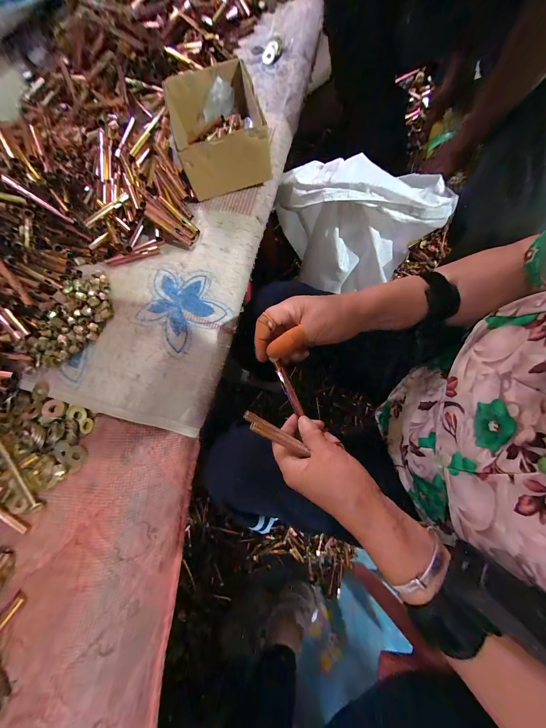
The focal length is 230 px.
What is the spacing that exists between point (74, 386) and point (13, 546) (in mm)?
190

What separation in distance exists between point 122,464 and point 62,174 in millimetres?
472

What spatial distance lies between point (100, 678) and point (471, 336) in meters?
0.520

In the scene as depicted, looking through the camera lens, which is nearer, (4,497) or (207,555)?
(4,497)

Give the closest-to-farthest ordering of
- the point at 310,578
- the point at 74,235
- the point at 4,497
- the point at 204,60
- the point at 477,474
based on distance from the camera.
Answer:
the point at 477,474 → the point at 4,497 → the point at 74,235 → the point at 204,60 → the point at 310,578

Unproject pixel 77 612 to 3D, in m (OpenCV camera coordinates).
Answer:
(-0.202, 0.256, 0.241)

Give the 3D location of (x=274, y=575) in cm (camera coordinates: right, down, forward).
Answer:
(0.4, 55.2, 60.8)

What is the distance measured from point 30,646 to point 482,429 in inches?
18.77

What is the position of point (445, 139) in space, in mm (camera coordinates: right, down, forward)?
(412, -536, 555)

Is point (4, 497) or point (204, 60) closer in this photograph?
point (4, 497)

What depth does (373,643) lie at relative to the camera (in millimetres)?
559

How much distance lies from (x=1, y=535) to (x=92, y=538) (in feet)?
0.404

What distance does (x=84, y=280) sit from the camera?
34.7cm

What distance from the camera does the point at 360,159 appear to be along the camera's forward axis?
35.4 cm

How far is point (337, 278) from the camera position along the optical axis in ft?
1.626

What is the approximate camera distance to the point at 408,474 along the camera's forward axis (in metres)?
0.283

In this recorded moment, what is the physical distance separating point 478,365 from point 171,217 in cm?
44.0

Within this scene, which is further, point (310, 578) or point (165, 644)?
point (310, 578)

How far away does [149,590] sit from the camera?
0.288 meters

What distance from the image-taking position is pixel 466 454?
0.646 ft

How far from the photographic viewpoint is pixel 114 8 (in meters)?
0.411

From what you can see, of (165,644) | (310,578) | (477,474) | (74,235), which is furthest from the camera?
(310,578)

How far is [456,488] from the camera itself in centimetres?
20.5
